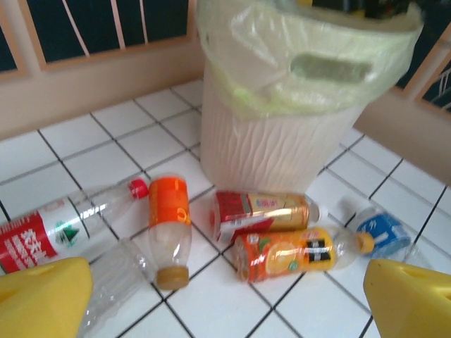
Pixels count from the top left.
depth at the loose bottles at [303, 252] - 36.4 centimeters
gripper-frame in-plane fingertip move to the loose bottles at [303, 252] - 10.1 centimeters right / 18.5 centimeters down
